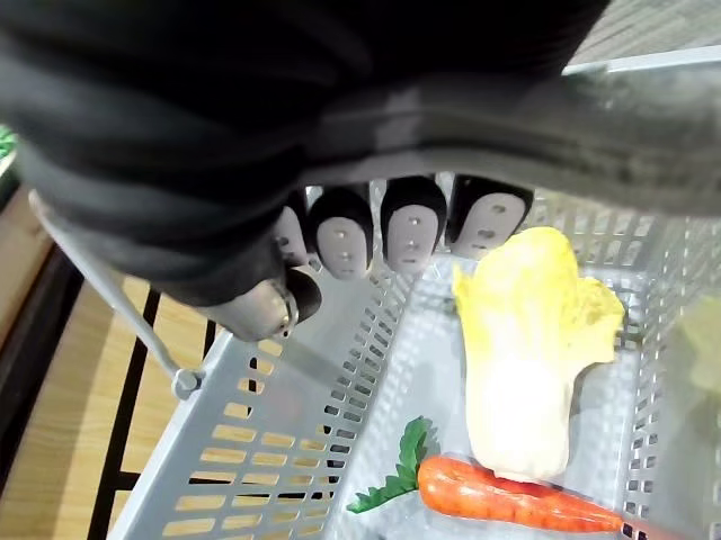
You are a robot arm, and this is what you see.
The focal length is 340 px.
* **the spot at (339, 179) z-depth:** 0.070 meters
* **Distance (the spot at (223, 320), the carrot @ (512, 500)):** 0.223 meters
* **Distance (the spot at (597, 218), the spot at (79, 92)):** 0.290 meters
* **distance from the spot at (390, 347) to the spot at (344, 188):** 0.240 meters
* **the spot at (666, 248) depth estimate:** 0.222 meters
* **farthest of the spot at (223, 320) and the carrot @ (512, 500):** the carrot @ (512, 500)
